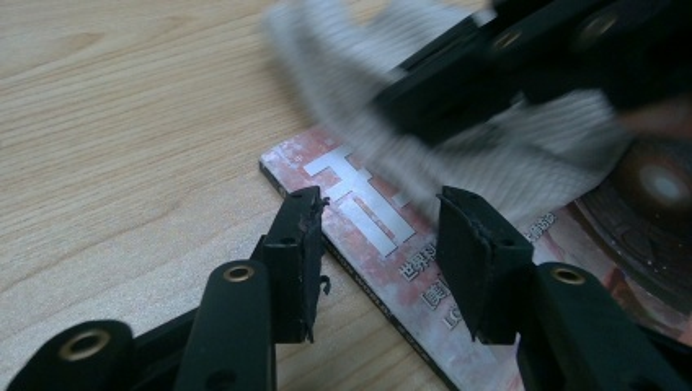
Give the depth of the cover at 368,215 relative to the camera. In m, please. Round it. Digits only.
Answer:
0.11
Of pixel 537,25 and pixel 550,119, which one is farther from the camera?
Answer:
pixel 550,119
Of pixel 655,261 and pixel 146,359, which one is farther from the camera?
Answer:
pixel 655,261
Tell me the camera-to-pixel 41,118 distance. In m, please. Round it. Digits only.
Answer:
0.12
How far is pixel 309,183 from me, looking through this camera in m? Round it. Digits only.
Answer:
0.12
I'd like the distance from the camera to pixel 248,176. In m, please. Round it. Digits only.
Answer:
0.12
